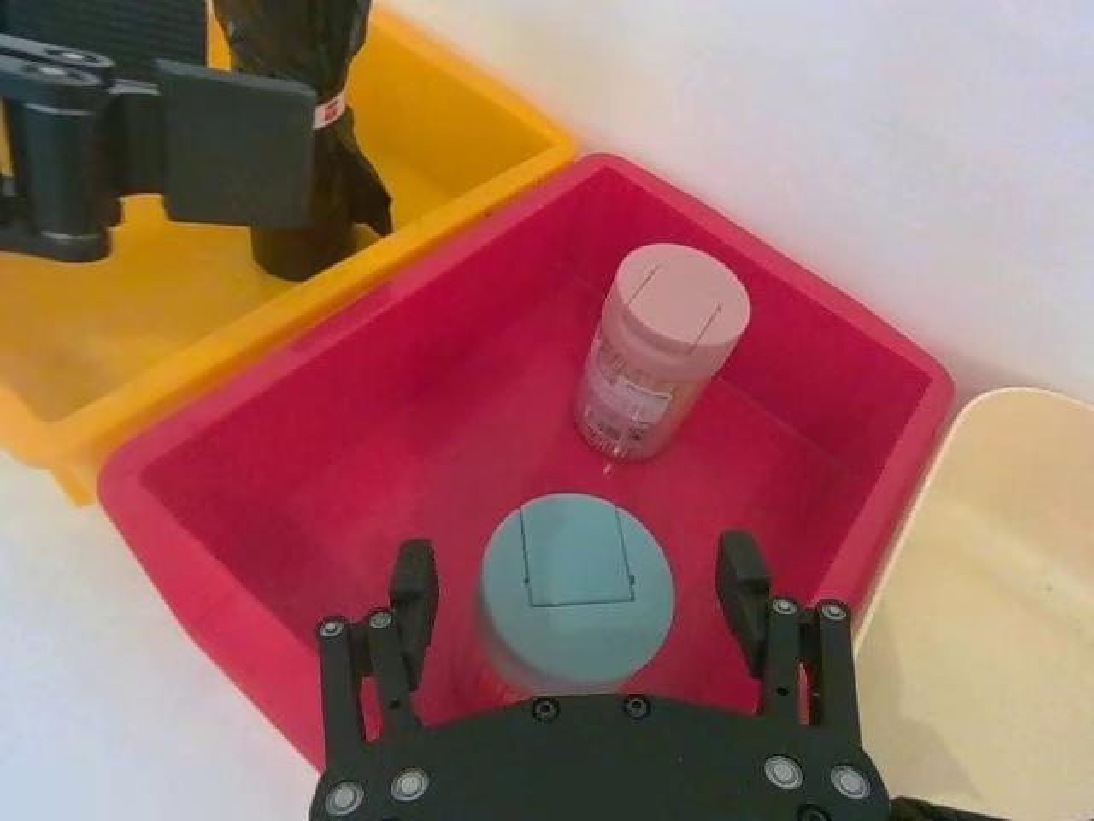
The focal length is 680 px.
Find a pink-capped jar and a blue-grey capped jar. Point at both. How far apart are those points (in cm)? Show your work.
Pink-capped jar: at (660, 349), depth: about 22.7 cm
Blue-grey capped jar: at (571, 590), depth: about 16.3 cm
Offset in the image plane: about 7.2 cm
Depth offset = 22.7 - 16.3 = 6.4 cm
Straight-line distance = sqrt(offset in the image plane^2 + depth offset^2) = sqrt(7.2^2 + 6.4^2) = 9.6 cm
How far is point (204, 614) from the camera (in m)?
0.159
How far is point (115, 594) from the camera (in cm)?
22.2
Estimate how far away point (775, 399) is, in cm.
30.6
